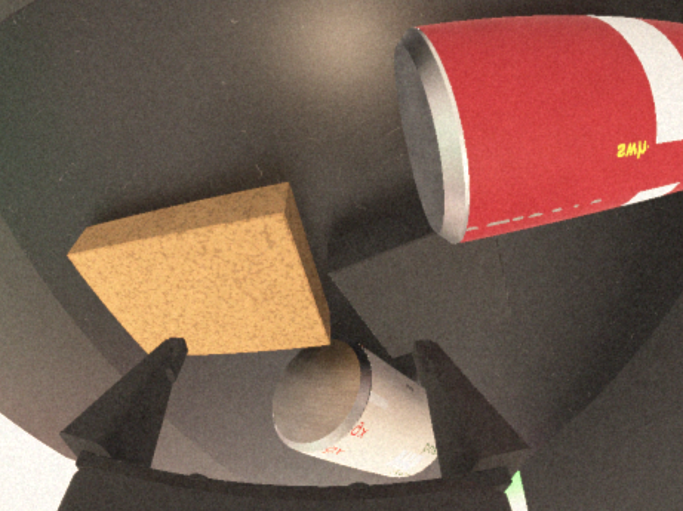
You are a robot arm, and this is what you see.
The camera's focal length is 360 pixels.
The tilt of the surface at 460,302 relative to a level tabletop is 0°.
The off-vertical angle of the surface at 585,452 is 0°.
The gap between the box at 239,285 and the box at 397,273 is 0.9 cm.
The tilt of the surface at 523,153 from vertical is 78°.
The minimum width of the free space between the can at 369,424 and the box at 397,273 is 0.7 cm.
